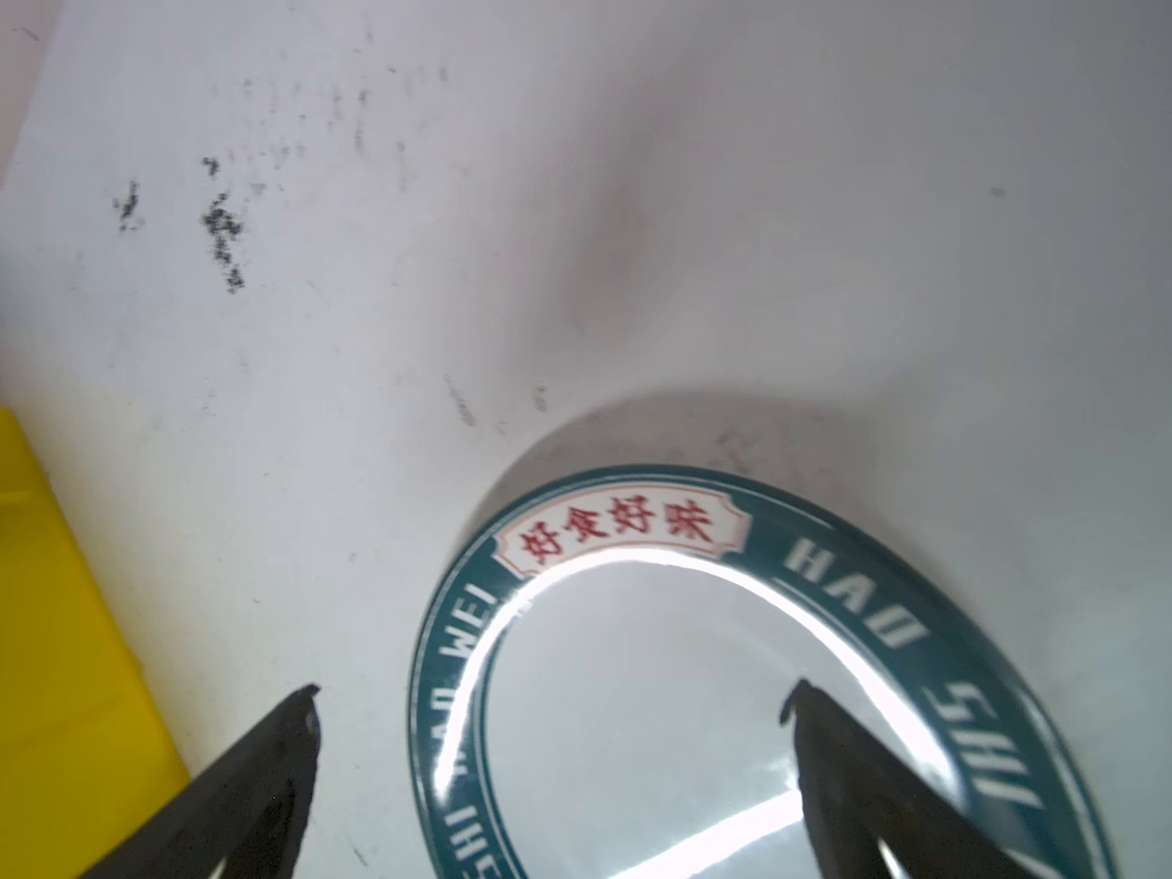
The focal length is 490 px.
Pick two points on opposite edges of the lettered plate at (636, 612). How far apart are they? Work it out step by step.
True span ≈ 16.7 cm
Edges: (412, 672), (1014, 672)
Apparent span = 1014 - 412 = 602 px
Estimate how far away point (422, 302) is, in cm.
18.6
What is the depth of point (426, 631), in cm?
17.2
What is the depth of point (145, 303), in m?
0.27
